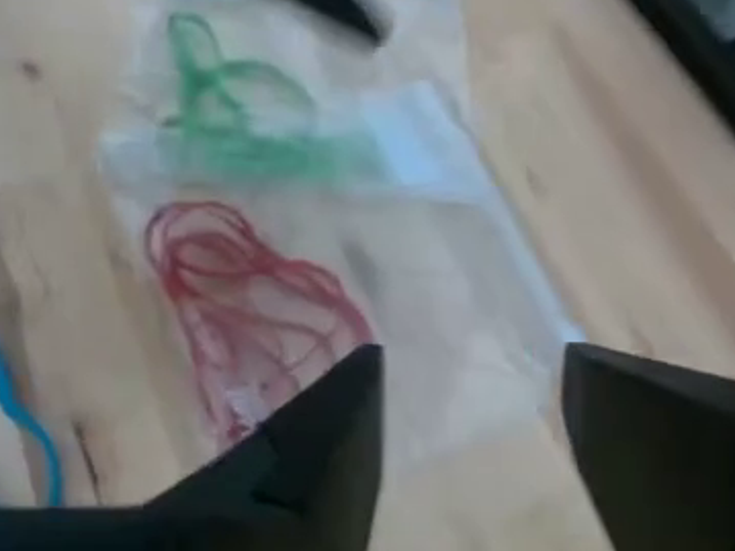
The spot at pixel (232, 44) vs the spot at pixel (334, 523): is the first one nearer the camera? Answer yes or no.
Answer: no
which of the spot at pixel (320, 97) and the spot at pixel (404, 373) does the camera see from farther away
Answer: the spot at pixel (320, 97)
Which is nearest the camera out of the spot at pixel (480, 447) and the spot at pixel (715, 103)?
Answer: the spot at pixel (480, 447)
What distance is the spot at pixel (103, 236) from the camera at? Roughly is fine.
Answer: approx. 27 cm
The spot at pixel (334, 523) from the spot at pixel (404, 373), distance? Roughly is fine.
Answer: approx. 19 cm
